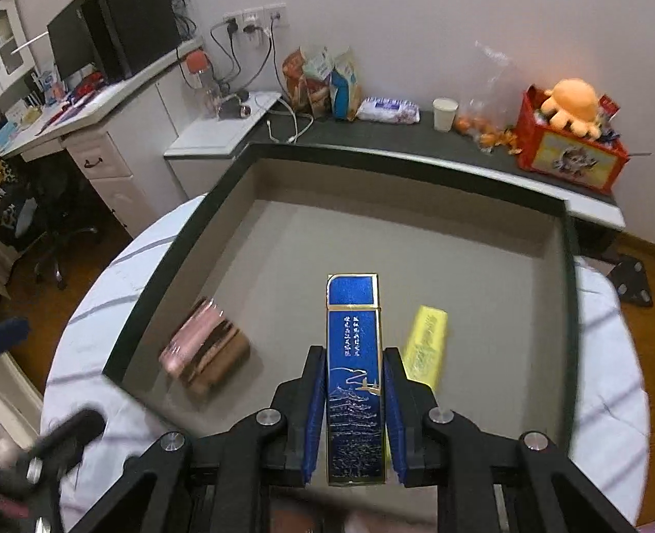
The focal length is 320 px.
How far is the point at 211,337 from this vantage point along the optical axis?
0.188 meters

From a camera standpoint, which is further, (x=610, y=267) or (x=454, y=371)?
(x=610, y=267)

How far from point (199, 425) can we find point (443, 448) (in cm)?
19.1

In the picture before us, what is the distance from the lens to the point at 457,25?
0.668 metres

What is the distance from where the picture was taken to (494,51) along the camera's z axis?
61.4 cm

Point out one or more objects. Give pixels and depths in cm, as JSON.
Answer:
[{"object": "shallow dark-rimmed tray", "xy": [409, 234], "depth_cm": 26.3}, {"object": "yellow highlighter", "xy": [427, 337], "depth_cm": 19.7}, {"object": "slim blue gold-trimmed box", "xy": [355, 368], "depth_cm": 9.9}]

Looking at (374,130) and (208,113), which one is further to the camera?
(208,113)

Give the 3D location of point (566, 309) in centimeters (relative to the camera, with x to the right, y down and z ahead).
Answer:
(15.7, 2.7, 16.5)

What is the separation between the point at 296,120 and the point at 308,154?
810 millimetres

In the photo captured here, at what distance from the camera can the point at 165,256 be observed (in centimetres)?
21.3

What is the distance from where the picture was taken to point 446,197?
0.249 meters

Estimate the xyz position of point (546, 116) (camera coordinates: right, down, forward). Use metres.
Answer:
(0.597, -0.428, 0.659)

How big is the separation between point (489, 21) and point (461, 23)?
8.6cm

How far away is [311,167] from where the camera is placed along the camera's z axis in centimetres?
27.8

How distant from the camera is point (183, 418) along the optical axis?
0.649 feet

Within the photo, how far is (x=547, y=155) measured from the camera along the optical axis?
0.693 m

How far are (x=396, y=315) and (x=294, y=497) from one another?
0.142m

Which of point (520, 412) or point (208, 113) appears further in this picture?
point (208, 113)
